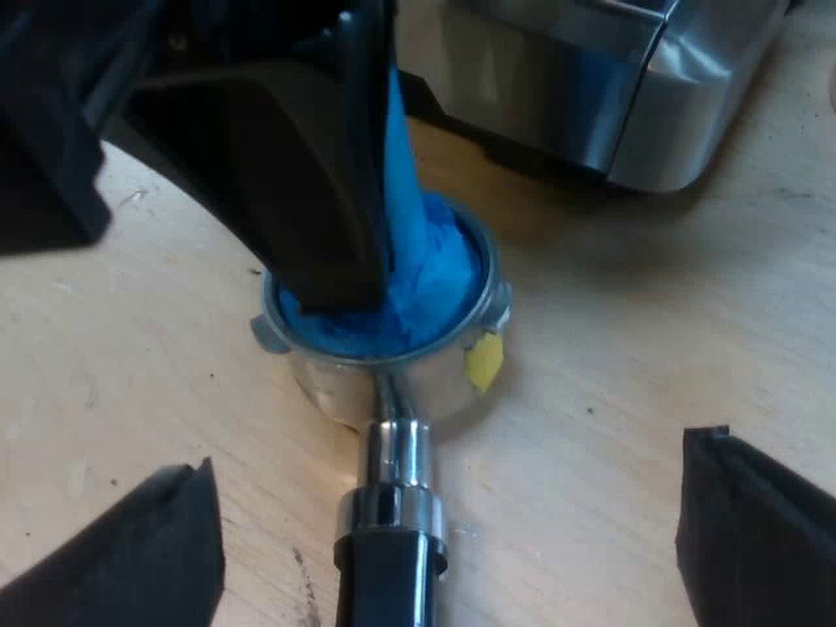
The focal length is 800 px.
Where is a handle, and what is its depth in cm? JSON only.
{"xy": [389, 567], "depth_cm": 17.1}
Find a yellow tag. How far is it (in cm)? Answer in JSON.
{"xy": [483, 359], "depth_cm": 19.7}
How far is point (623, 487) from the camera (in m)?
0.20
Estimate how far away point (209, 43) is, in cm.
11.2
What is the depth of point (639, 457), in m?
0.21
